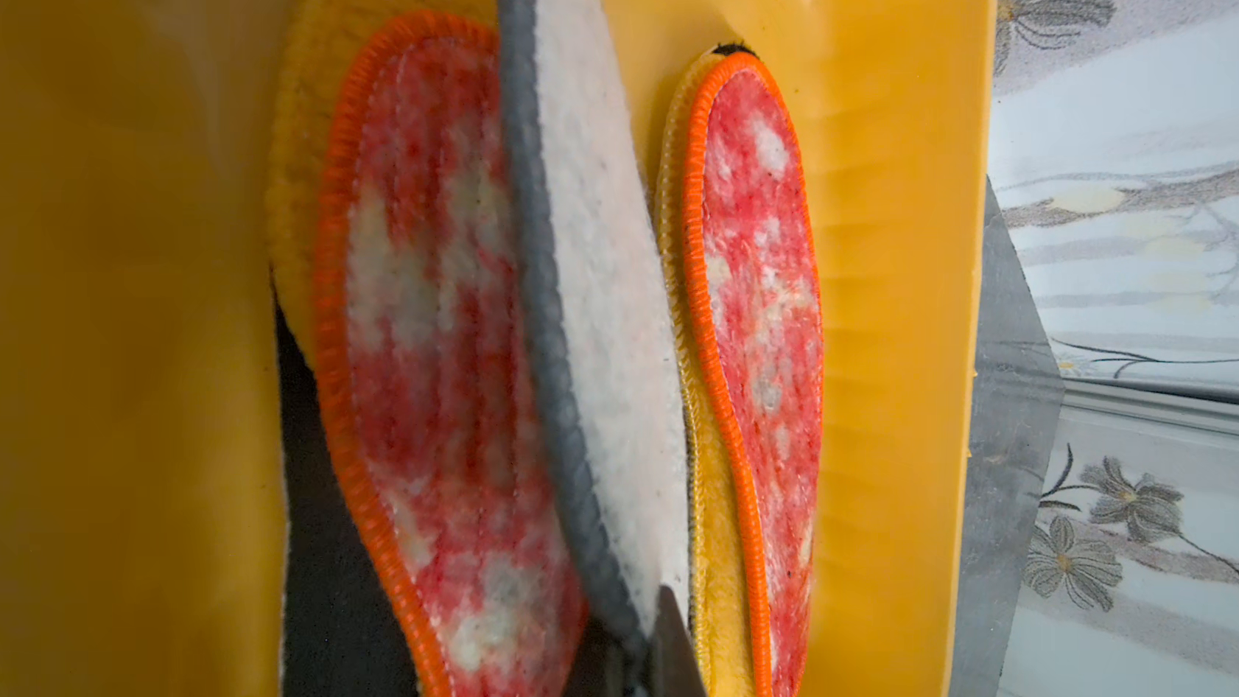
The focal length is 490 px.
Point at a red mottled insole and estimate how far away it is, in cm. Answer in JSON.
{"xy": [750, 262], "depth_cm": 16.4}
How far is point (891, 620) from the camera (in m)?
0.22
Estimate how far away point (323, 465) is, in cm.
10.3
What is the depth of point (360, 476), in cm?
9.7
